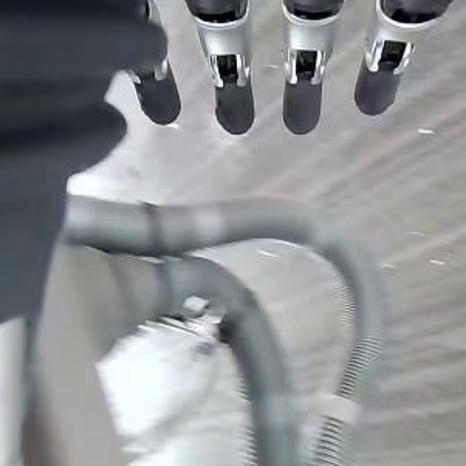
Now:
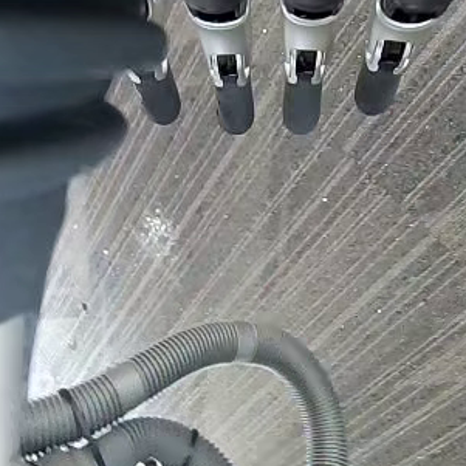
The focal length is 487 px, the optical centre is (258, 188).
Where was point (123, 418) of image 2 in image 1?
[192, 253]
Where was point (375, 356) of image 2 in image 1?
[414, 305]
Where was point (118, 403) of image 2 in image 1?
[192, 237]
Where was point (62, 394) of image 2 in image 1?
[145, 206]
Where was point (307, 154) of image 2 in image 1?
[427, 76]
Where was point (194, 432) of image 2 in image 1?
[252, 293]
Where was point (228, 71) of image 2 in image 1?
on the gripper
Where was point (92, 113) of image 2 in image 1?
on the gripper
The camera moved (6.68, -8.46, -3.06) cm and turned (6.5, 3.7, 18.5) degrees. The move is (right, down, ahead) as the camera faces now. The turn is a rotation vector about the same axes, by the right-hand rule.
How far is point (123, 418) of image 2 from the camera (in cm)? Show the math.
Same point in image 1: (192, 253)
Lens distortion: small
Corrected for the turn = (192, 253) rotated by (-6.5, -3.7, -18.5) degrees = (192, 334)
Parallax in y = 334 − 418 = -84 px
Pixels from centre = 334 − 188 = 146 px
Depth = (focal length × move down − pixels from centre × move ahead) ÷ parallax = (487 × (-8.46) − 146 × (-3.06)) ÷ (-84) = (-4120.02 − (-446.76)) ÷ (-84) = -3673.26 ÷ (-84) = 43.7 cm
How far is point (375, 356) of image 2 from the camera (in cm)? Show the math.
Same point in image 1: (414, 305)
Lens distortion: small
Corrected for the turn = (414, 305) rotated by (-6.5, -3.7, -18.5) degrees = (422, 309)
Parallax in x = 422 − 375 = 47 px
Pixels from centre = 422 − 258 = 164 px
Depth = (focal length × move right − pixels from centre × move ahead) ÷ parallax = (487 × 6.68 − 164 × (-3.06)) ÷ 47 = (3253.16 − (-501.84)) ÷ 47 = 3755 ÷ 47 = 79.9 cm
